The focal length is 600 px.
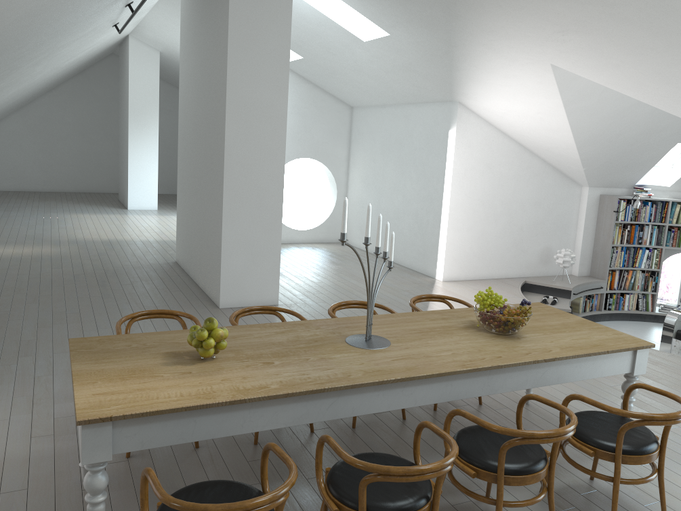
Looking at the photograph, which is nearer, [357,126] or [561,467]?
[561,467]

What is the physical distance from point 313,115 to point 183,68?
3.22 meters

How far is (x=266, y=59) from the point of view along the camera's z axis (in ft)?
21.3

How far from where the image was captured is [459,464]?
9.59ft

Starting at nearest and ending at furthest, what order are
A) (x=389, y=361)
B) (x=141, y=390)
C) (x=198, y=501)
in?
(x=198, y=501), (x=141, y=390), (x=389, y=361)

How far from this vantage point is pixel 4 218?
1217cm

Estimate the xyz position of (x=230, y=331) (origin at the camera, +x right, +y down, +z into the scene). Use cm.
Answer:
(-65, 44, 354)

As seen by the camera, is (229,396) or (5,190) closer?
(229,396)

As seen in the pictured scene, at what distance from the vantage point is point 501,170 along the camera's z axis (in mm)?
9005

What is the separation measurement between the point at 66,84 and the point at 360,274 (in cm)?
1272

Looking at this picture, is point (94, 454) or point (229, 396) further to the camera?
point (229, 396)

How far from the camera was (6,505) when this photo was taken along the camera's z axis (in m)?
3.10

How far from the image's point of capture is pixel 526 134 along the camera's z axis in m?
8.53

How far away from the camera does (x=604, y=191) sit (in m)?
9.83

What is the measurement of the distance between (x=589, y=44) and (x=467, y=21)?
124 centimetres

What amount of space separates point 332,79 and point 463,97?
2.83 meters

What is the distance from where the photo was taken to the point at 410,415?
441 centimetres

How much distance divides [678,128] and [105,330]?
770 cm

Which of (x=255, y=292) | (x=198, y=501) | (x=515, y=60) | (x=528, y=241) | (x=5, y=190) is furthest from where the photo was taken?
(x=5, y=190)

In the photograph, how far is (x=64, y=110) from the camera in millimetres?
17302

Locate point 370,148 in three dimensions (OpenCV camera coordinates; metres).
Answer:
(0.54, -1.94, 10.81)

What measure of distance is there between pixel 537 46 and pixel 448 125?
2809mm

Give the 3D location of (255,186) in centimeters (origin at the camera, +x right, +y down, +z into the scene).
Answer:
(-96, -77, 672)
